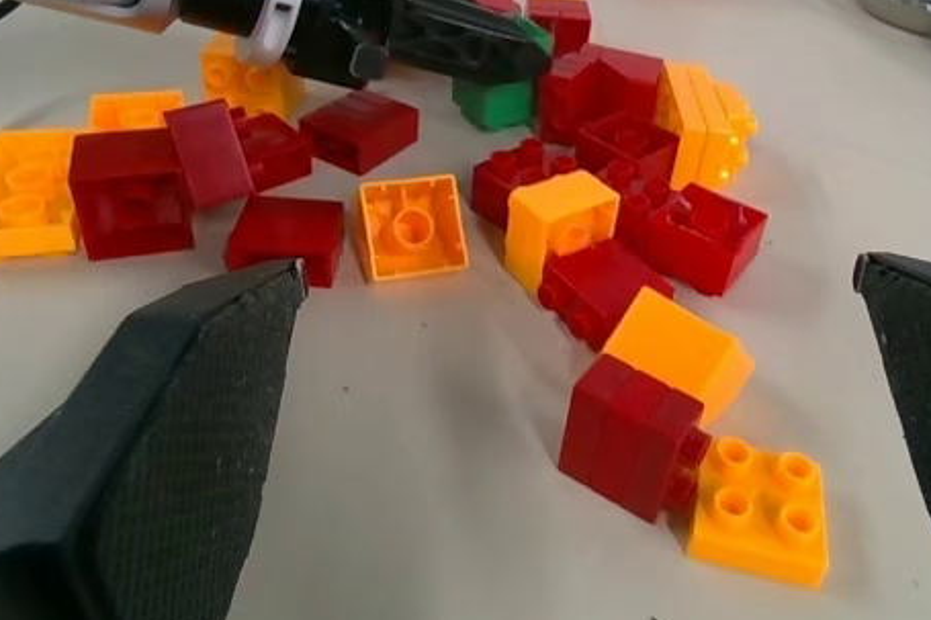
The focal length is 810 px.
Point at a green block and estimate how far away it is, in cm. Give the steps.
Position in the image: (506, 105)
Endpoints: (456, 104), (532, 107)
Size in pixels = sqrt((532 - 456)^2 + (107 - 104)^2) = 76 px
Actual size ≈ 3.4 cm
Depth = focal length * actual size / size in pixels = 810 * 3.4 / 76 = 36.2 cm
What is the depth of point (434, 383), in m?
0.24
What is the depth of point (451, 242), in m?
0.27
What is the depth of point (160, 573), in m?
0.06
